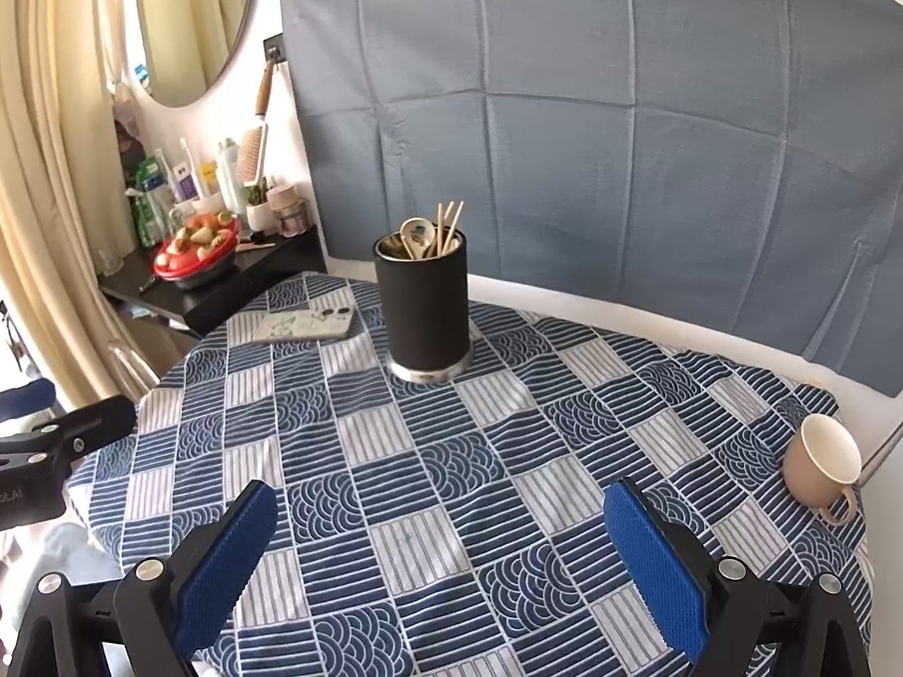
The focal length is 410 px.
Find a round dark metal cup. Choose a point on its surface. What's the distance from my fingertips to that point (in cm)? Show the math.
Where the fingertips would meet: at (438, 481), depth: about 12.9 cm
Round dark metal cup: at (423, 293), depth: about 43.3 cm
Ahead = object depth - fingertip depth = 43.3 - 12.9 = 30.4 cm
Right of the fingertips: about -1.4 cm
Down from the fingertips: about -11.6 cm
Straight-line distance = sqrt(ahead^2 + right^2 + down^2) = sqrt(30.4^2 + (-1.4)^2 + (-11.6)^2) = 32.6 cm
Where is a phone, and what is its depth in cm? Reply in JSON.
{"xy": [327, 324], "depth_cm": 60.3}
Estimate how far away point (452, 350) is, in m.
0.493
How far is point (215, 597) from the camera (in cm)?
7.2
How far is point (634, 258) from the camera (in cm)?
52.4
